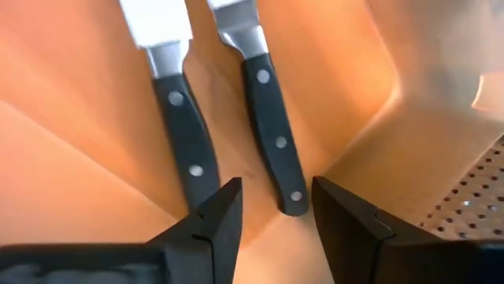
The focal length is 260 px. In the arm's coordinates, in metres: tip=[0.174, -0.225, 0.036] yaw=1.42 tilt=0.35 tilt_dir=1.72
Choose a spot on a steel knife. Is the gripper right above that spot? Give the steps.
Steel knife: pixel (235, 12)
Going straight down, the gripper lands at: (249, 154)
Offset right in the image ≈ -0.010 m
Offset up in the image ≈ 0.074 m
Image right, in the arm's axes = (cos(yaw), sin(yaw)) = (cos(1.42), sin(1.42)) = (0.150, 0.989)
Image up, in the arm's axes = (-sin(yaw), cos(yaw)) = (-0.989, 0.150)
Move = offset right · image right + offset up · image up = -0.010 · (0.150, 0.989) + 0.074 · (-0.989, 0.150) = (-0.075, 0.001) m
New position = tip + move = (0.174, -0.225) + (-0.075, 0.001) = (0.099, -0.224) m
Distance to move = √((-0.075)² + 0.001²) = 0.075 m
Lined up (within 0.02 m)? 0.075 ≥ 0.02, so no
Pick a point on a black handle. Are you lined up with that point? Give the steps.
Black handle: pixel (268, 117)
Going straight down, the gripper lands at: (249, 154)
Offset right in the image ≈ 0.007 m
Offset up in the image ≈ 0.023 m
Image right, in the arm's axes = (cos(yaw), sin(yaw)) = (cos(1.42), sin(1.42)) = (0.150, 0.989)
Image up, in the arm's axes = (-sin(yaw), cos(yaw)) = (-0.989, 0.150)
Move = offset right · image right + offset up · image up = 0.007 · (0.150, 0.989) + 0.023 · (-0.989, 0.150) = (-0.022, 0.010) m
New position = tip + move = (0.174, -0.225) + (-0.022, 0.010) = (0.152, -0.215) m
Distance to move = √((-0.022)² + 0.010²) = 0.024 m
Lined up (within 0.02 m)? 0.024 ≥ 0.02, so no
